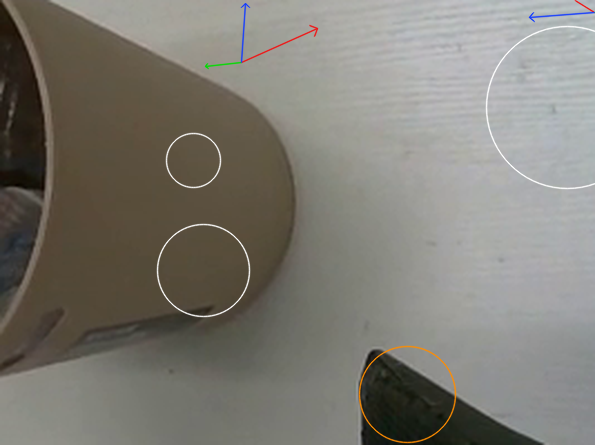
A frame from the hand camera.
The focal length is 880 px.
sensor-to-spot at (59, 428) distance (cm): 59
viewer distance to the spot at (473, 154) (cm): 49
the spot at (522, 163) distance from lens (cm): 48
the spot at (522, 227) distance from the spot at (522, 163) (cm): 3
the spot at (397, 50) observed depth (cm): 51
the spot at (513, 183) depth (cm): 48
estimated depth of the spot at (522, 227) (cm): 48
